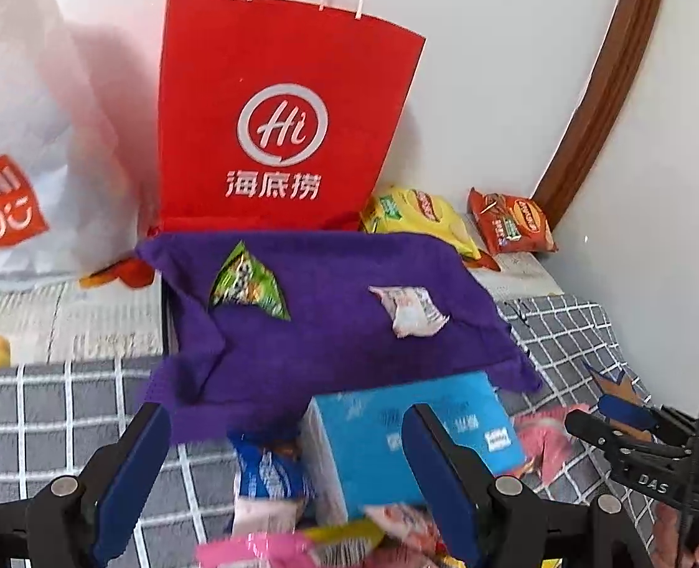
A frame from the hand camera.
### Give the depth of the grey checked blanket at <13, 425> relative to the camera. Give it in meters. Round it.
Looks like 0.19 m.

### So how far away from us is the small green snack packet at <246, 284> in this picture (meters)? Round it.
The depth is 0.33 m.

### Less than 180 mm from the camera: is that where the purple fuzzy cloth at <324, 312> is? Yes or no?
no

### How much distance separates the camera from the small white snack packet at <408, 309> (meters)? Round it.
It's roughly 0.38 m from the lens.

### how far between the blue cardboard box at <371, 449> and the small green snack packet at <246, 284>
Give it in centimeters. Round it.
I'd say 18 cm.

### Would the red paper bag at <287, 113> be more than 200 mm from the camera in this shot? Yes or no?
yes

